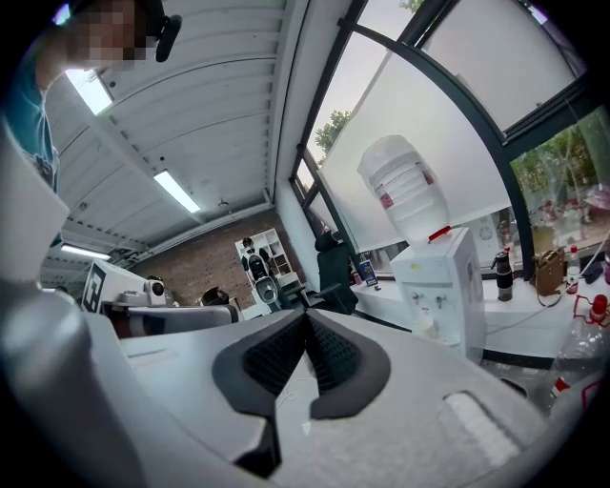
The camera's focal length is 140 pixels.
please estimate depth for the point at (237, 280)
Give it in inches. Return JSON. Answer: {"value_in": 119.9}
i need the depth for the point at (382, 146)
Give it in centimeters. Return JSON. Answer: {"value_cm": 47.0}
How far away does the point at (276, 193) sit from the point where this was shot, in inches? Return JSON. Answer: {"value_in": 121.9}
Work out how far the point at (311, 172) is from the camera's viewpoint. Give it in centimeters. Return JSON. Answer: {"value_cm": 194.2}
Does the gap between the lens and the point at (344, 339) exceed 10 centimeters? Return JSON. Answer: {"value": false}
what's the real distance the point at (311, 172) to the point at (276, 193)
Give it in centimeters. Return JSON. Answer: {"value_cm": 136.0}
